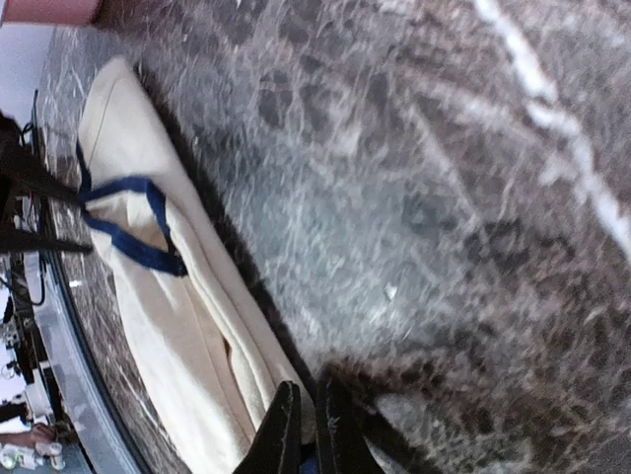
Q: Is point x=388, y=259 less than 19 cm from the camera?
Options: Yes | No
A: Yes
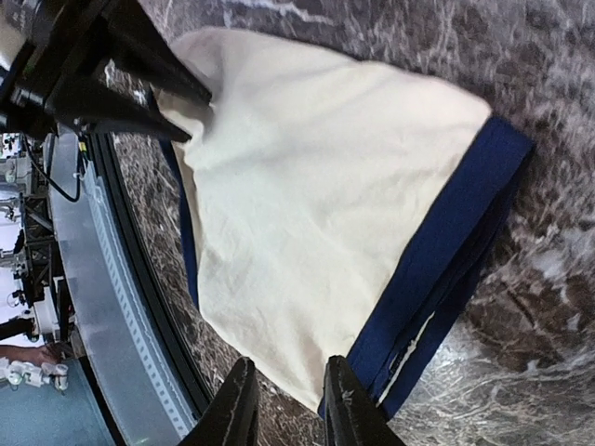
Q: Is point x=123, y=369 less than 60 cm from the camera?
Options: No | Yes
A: Yes
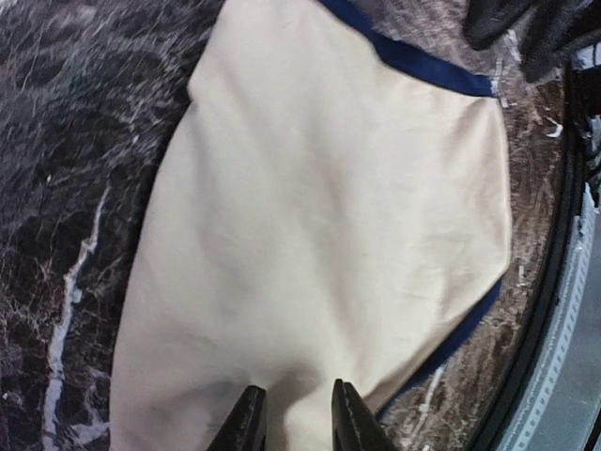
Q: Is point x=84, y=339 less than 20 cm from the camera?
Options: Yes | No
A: Yes
